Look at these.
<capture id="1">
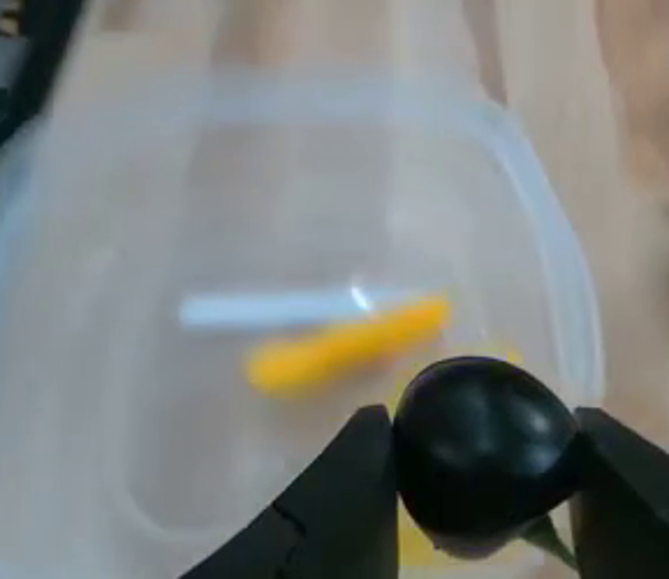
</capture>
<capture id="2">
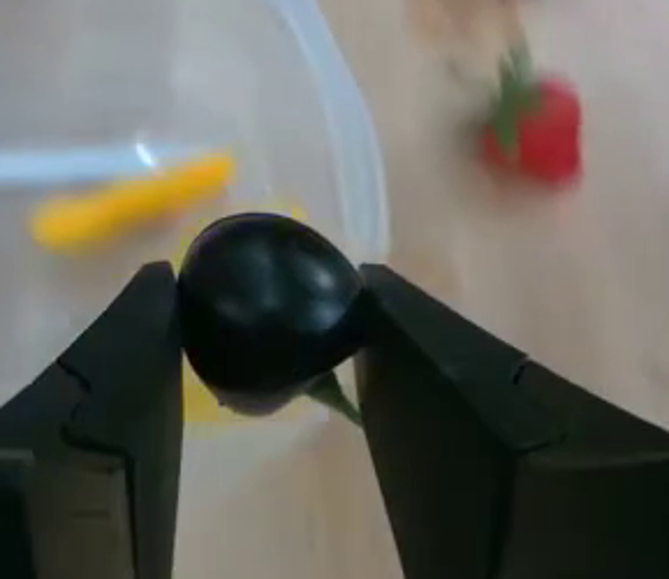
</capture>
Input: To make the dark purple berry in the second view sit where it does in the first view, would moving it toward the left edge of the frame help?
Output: no
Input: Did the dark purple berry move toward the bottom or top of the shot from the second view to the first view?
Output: bottom
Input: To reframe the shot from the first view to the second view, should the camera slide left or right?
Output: right
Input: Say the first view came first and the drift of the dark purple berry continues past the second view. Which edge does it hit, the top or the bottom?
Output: the top
